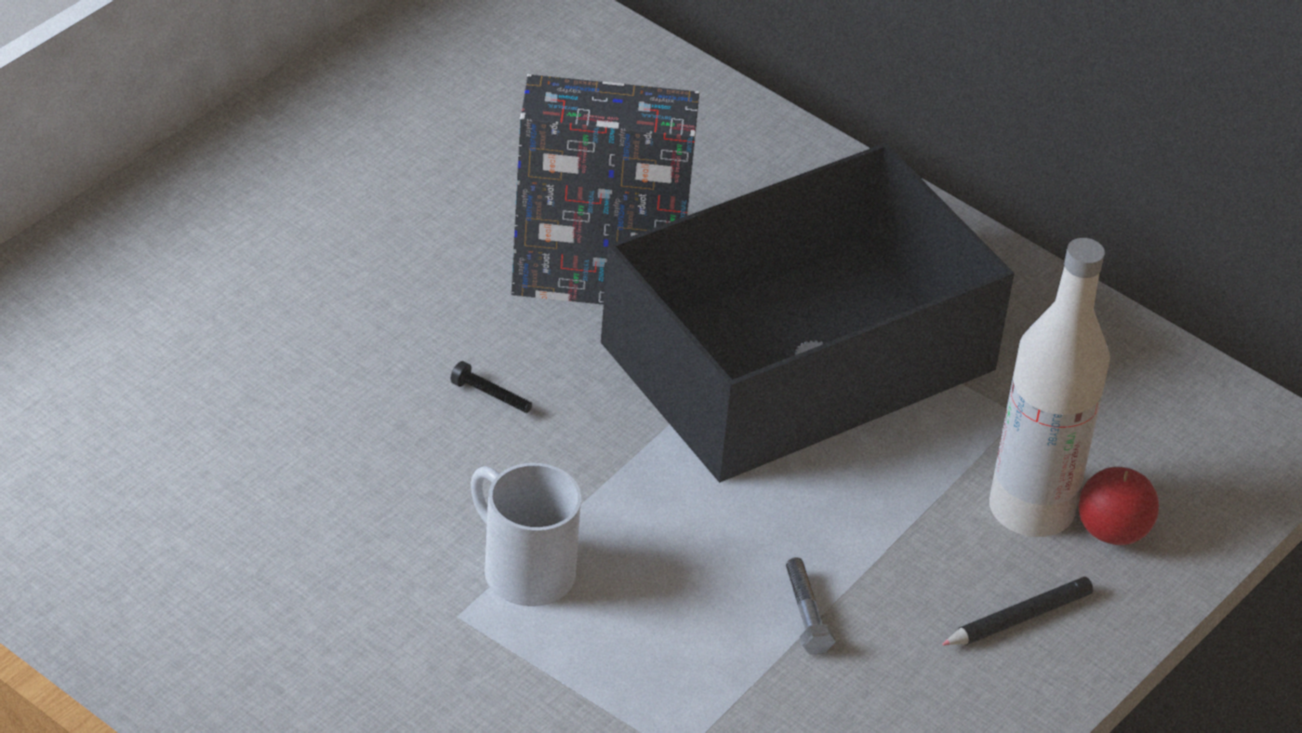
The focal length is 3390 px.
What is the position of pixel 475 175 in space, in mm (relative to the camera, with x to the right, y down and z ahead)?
(-167, -182, 3230)

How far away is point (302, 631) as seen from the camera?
280.6cm

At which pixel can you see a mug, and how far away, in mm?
(529, 531), 2778 mm

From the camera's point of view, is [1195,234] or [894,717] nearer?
[894,717]

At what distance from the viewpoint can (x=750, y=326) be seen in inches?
122.02

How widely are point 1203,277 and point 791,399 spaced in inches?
20.44

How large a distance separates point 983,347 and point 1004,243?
0.632 ft

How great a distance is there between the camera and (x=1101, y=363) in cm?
281.7

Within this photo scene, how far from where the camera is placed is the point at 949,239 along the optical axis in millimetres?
3068

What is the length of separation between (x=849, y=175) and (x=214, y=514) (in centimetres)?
66.8

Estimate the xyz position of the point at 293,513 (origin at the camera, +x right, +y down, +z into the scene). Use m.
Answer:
(-0.306, 0.126, 2.900)

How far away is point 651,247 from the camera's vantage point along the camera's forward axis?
3021 millimetres

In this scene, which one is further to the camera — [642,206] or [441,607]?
[642,206]

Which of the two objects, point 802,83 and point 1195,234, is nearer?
point 1195,234

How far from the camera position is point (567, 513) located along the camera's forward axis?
2.849 m

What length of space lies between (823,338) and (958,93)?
369 millimetres

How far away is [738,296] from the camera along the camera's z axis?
3.128 meters

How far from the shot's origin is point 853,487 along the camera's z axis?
2.966 meters
